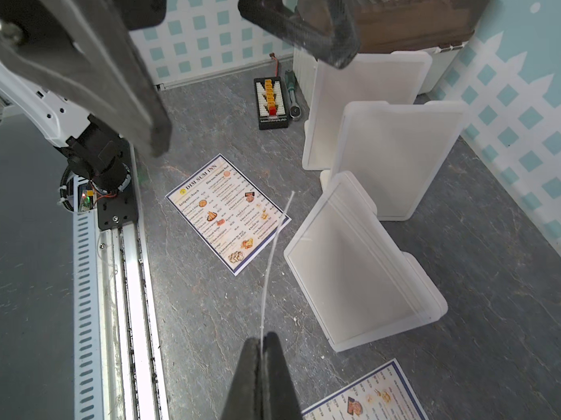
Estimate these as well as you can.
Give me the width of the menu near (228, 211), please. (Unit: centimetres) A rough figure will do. 14 centimetres
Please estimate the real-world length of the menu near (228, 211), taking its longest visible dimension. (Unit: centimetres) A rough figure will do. It comes to about 21 centimetres.
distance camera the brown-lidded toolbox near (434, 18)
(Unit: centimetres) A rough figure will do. It's 50 centimetres away.
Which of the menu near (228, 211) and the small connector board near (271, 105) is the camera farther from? The small connector board is deeper.
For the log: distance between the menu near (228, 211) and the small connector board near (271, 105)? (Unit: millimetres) I get 264 millimetres.
